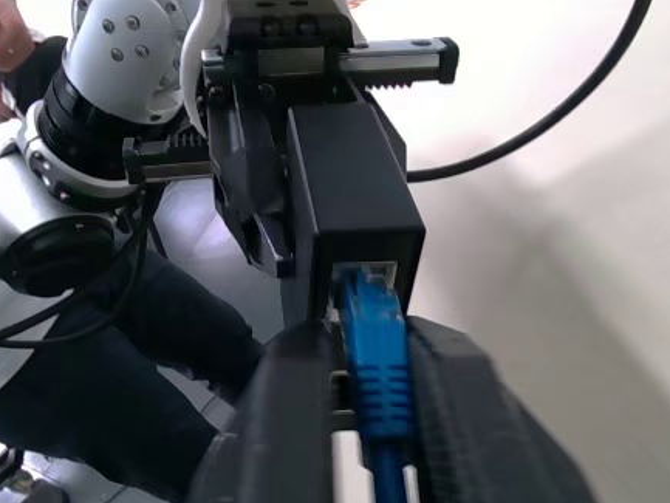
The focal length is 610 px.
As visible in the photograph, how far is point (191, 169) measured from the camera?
200 mm

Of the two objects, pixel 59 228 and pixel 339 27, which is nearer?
pixel 339 27

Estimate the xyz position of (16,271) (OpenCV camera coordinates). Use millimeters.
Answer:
(-163, 10, 302)

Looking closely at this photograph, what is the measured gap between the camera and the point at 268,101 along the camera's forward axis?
0.539 feet

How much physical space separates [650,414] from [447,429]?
15.3 centimetres

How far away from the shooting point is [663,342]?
203 mm

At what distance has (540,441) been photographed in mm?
69

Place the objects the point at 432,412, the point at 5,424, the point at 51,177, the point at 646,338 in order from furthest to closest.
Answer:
1. the point at 5,424
2. the point at 51,177
3. the point at 646,338
4. the point at 432,412

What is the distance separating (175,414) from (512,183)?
629mm

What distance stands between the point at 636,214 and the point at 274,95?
15.7 cm

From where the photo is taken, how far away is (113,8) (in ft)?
0.827

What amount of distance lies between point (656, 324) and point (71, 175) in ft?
0.846

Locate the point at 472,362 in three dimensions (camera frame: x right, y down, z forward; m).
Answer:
(0.017, 0.014, 0.077)

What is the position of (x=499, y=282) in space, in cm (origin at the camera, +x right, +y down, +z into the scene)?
(6.9, 1.3, 26.1)

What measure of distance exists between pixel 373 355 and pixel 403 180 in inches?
1.77

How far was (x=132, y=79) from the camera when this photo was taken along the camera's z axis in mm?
264

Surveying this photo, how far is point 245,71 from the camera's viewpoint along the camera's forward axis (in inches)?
6.64

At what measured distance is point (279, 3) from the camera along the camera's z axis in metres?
0.177

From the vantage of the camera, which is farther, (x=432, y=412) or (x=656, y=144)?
(x=656, y=144)

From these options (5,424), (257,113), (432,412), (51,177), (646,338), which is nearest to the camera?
(432,412)

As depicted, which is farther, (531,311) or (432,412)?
(531,311)

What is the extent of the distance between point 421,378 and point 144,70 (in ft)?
0.753

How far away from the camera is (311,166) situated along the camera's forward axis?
4.78 inches
